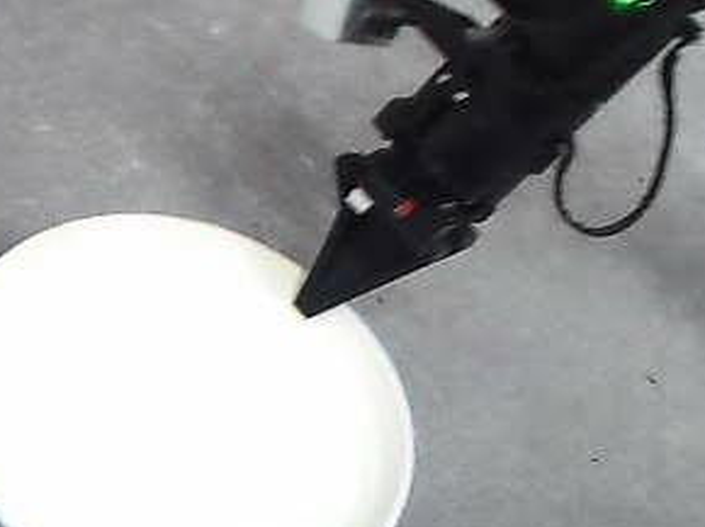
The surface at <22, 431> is 2.6 centimetres above the work surface.
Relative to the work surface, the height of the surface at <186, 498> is 2.2 centimetres.
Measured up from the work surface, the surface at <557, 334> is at 0.0 centimetres.
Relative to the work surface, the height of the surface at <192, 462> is 2.4 centimetres.
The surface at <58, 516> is 2.3 centimetres above the work surface.
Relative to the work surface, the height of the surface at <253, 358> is 2.6 centimetres.
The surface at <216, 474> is 2.3 centimetres above the work surface.
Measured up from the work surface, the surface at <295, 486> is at 2.3 centimetres.
